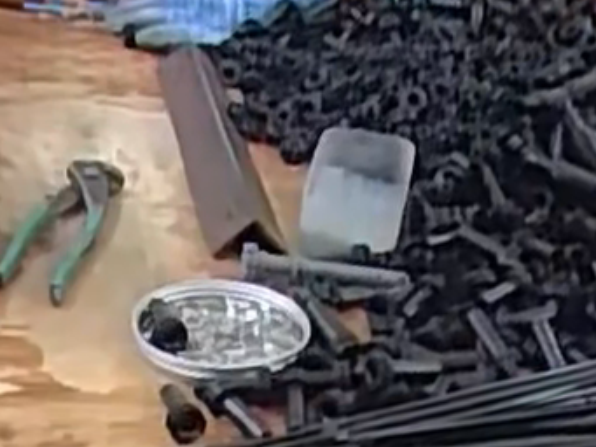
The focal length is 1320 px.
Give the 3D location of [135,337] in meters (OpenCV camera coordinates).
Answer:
(-0.082, 0.058, 0.662)

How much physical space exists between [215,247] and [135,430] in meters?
0.200

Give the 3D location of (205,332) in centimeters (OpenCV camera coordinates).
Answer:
(-4.9, 5.7, 68.8)

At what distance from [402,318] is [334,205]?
0.177 metres

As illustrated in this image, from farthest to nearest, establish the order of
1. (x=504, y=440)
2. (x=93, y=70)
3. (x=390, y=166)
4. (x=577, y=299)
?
(x=93, y=70)
(x=390, y=166)
(x=577, y=299)
(x=504, y=440)

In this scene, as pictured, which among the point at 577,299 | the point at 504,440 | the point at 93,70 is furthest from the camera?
the point at 93,70

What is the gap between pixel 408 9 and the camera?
107.8 cm

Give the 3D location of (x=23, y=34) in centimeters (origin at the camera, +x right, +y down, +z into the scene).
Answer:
(-22.4, -15.4, 108.1)

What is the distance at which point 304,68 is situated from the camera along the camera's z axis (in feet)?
3.257

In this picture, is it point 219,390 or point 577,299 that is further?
point 577,299

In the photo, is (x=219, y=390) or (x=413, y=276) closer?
(x=219, y=390)

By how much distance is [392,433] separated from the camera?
596mm

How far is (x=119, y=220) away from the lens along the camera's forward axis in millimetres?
808

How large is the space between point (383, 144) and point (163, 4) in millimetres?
309

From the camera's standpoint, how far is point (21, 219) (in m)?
0.788

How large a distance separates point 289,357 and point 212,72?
38.4 centimetres

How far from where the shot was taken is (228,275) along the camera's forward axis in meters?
0.737

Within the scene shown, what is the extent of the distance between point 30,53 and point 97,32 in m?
0.071

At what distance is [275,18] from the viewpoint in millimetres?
1089

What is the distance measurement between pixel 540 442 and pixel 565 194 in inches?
9.78

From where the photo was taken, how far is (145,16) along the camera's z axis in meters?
1.079

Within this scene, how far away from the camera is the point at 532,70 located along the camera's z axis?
92.1 cm

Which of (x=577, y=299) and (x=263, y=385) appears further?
(x=577, y=299)
